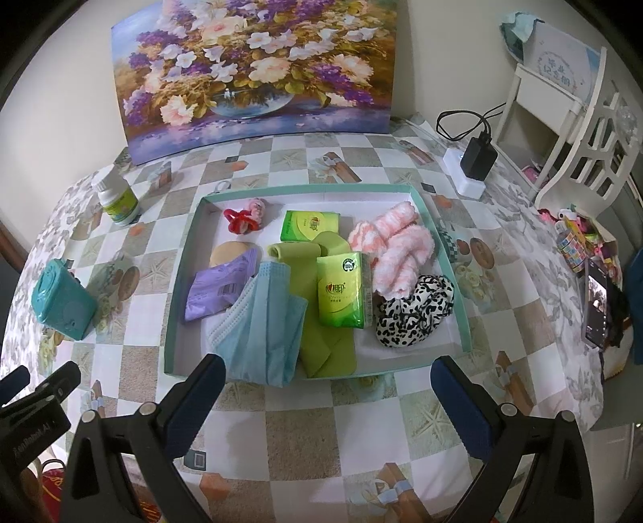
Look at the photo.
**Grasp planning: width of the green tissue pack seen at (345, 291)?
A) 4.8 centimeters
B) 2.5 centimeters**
A

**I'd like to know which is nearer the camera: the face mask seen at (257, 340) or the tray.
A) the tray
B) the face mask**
B

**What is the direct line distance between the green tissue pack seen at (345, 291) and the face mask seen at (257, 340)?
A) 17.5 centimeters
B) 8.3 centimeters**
B

